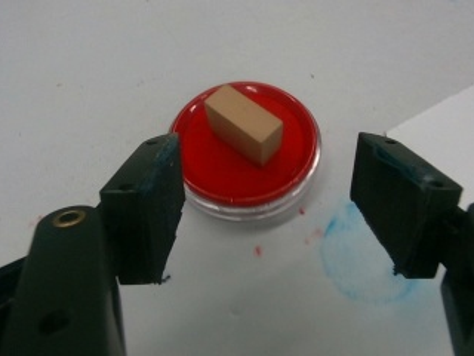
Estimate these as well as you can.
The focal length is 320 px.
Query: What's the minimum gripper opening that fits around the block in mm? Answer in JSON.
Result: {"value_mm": 24}
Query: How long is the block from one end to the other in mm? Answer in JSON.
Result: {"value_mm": 40}
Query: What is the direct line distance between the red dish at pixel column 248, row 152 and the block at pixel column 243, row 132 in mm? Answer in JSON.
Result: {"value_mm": 13}
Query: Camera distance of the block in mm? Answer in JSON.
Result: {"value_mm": 140}
